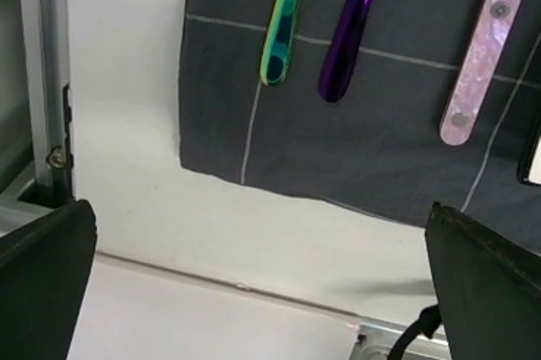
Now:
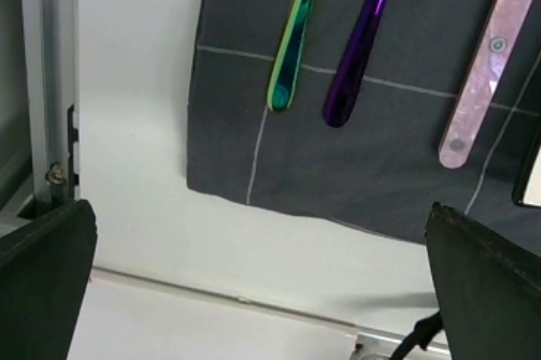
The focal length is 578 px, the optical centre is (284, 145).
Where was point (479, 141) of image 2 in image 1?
[483, 117]
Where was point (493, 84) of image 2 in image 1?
[496, 54]
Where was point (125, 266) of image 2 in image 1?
[124, 250]
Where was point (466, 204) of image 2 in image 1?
[470, 185]
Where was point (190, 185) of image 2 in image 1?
[184, 164]
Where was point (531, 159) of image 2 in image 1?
[536, 135]
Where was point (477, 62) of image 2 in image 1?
[478, 30]
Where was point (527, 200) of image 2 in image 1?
[533, 179]
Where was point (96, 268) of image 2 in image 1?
[93, 251]
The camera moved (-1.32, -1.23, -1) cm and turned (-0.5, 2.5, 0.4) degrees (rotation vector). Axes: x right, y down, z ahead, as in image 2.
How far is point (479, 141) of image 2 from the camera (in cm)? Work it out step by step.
Same point in image 1: (483, 117)
Lens distortion: small
With the camera's turn undone = (483, 117) rotated by (0.5, -2.5, -0.4) degrees = (455, 111)
Shift in y = 111 - 141 = -30 px
Pixels from centre = 111 - 145 = -34 px
Depth = (focal length · move down - pixels from centre · move ahead) / shift = (578 · (-1.23) - (-34) · (-1)) / (-30) = (-710.94 - 34) / (-30) = -744.94 / (-30) = 24.8 cm
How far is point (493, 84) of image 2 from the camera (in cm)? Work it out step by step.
Same point in image 1: (496, 54)
Lens distortion: small
With the camera's turn undone = (496, 54) rotated by (0.5, -2.5, -0.4) degrees = (467, 49)
Shift in y = 49 - 84 = -35 px
Pixels from centre = 49 - 145 = -96 px
Depth = (focal length · move down - pixels from centre · move ahead) / shift = (578 · (-1.23) - (-96) · (-1)) / (-35) = (-710.94 - 96) / (-35) = -806.94 / (-35) = 23.1 cm
